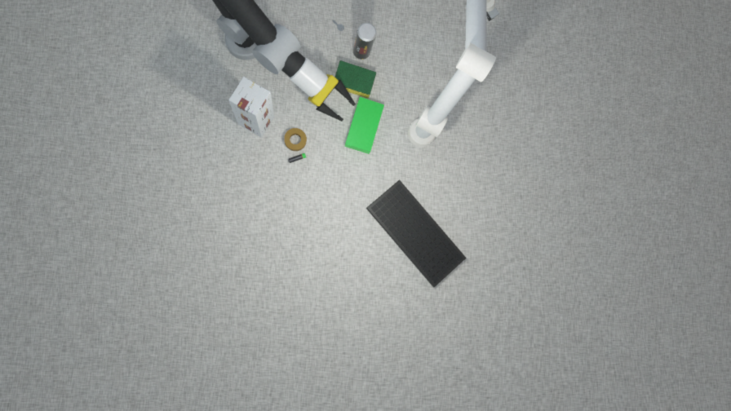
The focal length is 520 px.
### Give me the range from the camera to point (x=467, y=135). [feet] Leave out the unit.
5.1

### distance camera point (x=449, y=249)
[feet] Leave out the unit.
4.9

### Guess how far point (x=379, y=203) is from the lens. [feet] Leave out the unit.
4.9

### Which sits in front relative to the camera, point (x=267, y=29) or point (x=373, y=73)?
point (x=267, y=29)

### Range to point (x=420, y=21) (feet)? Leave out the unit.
5.2

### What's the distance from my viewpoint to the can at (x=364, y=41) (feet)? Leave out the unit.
4.7

